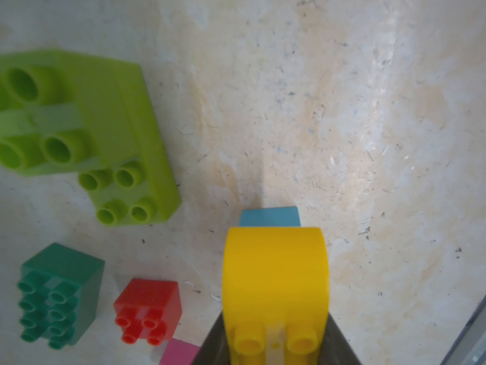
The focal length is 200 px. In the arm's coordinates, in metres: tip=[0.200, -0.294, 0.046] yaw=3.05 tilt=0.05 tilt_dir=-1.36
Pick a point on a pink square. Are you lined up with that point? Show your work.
Pink square: pixel (177, 346)
Where the gripper would land: (270, 255)
Gap right in the image ≈ -0.074 m
Gap up in the image ≈ -0.084 m
Image right, in the arm's axes = (cos(yaw), sin(yaw)) = (cos(3.05), sin(3.05)) = (-0.996, 0.091)
Image up, in the arm's axes = (-sin(yaw), cos(yaw)) = (-0.091, -0.996)
Move = gap right × image right + gap up × image up = -0.074 × (-0.996, 0.091) + (-0.084) × (-0.091, -0.996) = (0.081, 0.077) m
Target = tip + move = (0.200, -0.294) + (0.081, 0.077) = (0.281, -0.217) m
Distance to move = √(0.081² + 0.077²) = 0.112 m
Lined up (within 0.02 m)? 0.112 ≥ 0.02, so no
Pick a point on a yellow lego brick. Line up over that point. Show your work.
Yellow lego brick: pixel (275, 289)
Where the gripper would land: (270, 255)
Gap right in the image ≈ 0.002 m
Gap up in the image ≈ 0.033 m, ignoring height (the point only appears below the landing spot because of the viewpoint)
Image right, in the arm's axes = (cos(yaw), sin(yaw)) = (cos(3.05), sin(3.05)) = (-0.996, 0.091)
Image up, in the arm's axes = (-sin(yaw), cos(yaw)) = (-0.091, -0.996)
Move = gap right × image right + gap up × image up = 0.002 × (-0.996, 0.091) + 0.033 × (-0.091, -0.996) = (-0.005, -0.033) m
Target = tip + move = (0.200, -0.294) + (-0.005, -0.033) = (0.195, -0.327) m
Distance to move = √((-0.005)² + (-0.033)²) = 0.033 m
Lined up before moving (within 0.02 m)? 0.033 ≥ 0.02, so no
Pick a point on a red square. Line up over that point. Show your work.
Red square: pixel (147, 306)
Where the gripper would land: (270, 255)
Gap right in the image ≈ -0.074 m
Gap up in the image ≈ -0.023 m
Image right, in the arm's axes = (cos(yaw), sin(yaw)) = (cos(3.05), sin(3.05)) = (-0.996, 0.091)
Image up, in the arm's axes = (-sin(yaw), cos(yaw)) = (-0.091, -0.996)
Move = gap right × image right + gap up × image up = -0.074 × (-0.996, 0.091) + (-0.023) × (-0.091, -0.996) = (0.076, 0.016) m
Target = tip + move = (0.200, -0.294) + (0.076, 0.016) = (0.276, -0.278) m
Distance to move = √(0.076² + 0.016²) = 0.078 m
Lined up before moving (within 0.02 m)? 0.078 ≥ 0.02, so no
